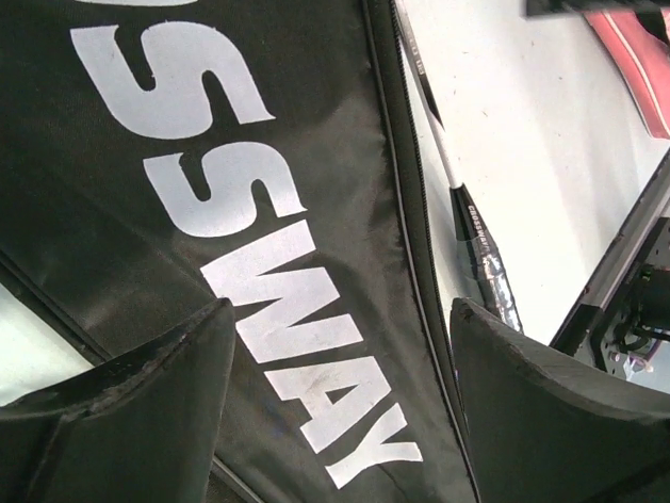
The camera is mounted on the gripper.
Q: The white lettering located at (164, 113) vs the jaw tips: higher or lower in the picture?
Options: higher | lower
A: higher
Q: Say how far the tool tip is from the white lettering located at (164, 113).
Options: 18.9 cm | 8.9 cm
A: 8.9 cm
